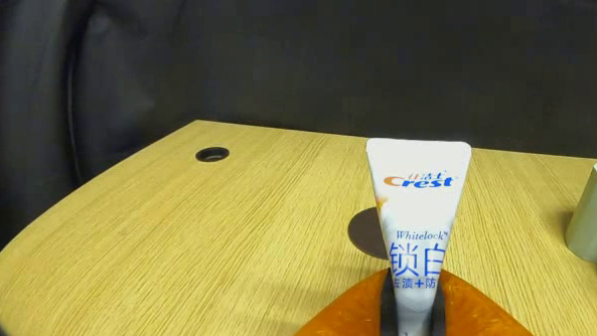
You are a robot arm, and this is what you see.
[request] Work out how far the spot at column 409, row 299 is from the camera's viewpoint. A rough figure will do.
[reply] Around 103 millimetres.
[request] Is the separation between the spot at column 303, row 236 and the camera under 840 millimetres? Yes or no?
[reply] yes
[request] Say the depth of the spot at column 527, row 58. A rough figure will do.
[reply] Close to 420 millimetres.
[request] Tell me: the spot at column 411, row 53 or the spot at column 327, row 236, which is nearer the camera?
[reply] That would be the spot at column 327, row 236.
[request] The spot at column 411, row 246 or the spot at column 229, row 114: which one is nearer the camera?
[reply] The spot at column 411, row 246, it seems.
